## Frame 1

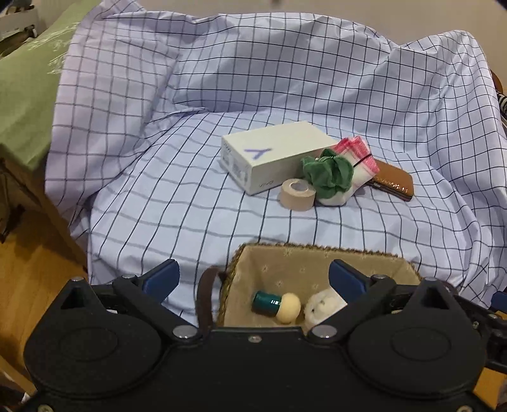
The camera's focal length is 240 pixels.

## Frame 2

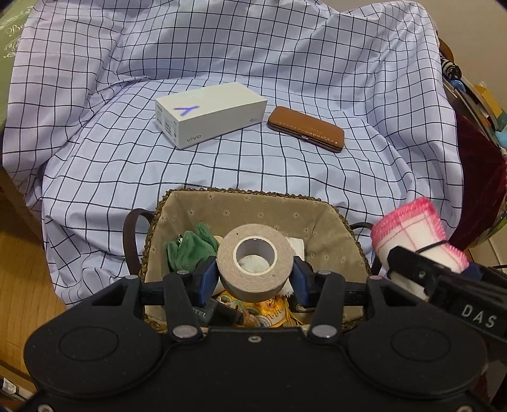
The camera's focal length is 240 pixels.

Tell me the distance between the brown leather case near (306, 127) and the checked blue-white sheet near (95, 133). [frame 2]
0.391 m

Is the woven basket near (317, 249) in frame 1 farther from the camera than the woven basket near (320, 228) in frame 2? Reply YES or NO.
NO

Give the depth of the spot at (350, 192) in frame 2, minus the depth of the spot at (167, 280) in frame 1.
0.251 m

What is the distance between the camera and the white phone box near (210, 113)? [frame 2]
0.339 m

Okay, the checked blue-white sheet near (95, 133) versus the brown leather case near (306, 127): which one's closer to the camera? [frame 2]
the checked blue-white sheet

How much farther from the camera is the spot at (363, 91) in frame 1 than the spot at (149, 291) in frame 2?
0.383 m

